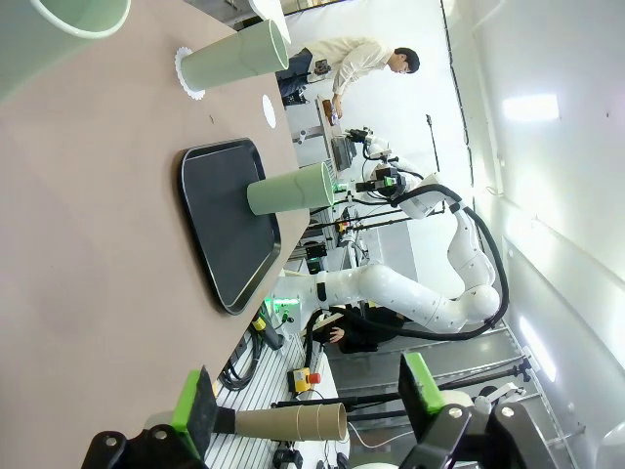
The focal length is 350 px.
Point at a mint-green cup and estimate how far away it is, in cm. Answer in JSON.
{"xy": [305, 188], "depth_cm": 64.3}
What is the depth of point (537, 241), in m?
3.008
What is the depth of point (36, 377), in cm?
19.8
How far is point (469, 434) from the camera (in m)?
0.082
